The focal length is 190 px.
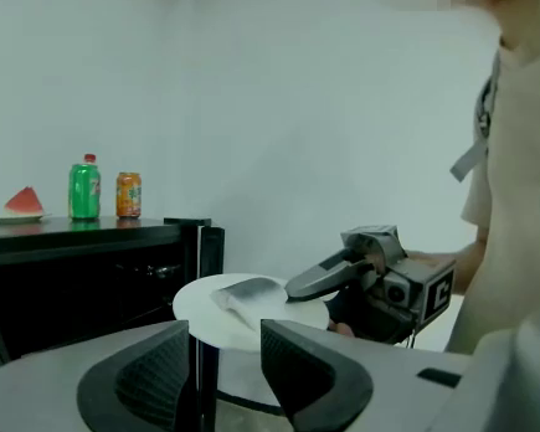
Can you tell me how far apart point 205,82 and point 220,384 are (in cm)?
148.4

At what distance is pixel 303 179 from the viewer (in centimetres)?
69.0

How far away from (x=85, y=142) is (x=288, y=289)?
0.72 m

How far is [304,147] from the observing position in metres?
0.69

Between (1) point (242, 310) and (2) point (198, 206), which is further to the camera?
(2) point (198, 206)

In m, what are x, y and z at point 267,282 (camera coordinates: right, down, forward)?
(-0.001, 0.074, 0.202)

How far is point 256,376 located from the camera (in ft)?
2.38

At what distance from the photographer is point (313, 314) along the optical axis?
17.4 cm

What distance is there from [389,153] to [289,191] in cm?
40.6

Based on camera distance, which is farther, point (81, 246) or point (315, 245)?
point (315, 245)

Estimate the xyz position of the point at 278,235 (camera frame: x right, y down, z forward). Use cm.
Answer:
(3.3, 7.0, 69.8)

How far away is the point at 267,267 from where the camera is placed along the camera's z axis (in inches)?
27.60

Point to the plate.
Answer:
(245, 303)

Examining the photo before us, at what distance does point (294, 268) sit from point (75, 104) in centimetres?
95.5

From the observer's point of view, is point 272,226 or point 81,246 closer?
point 81,246

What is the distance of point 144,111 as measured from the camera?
2.013 ft

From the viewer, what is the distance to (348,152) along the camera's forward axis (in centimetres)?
67.8

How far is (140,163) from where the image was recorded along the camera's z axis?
62.3cm
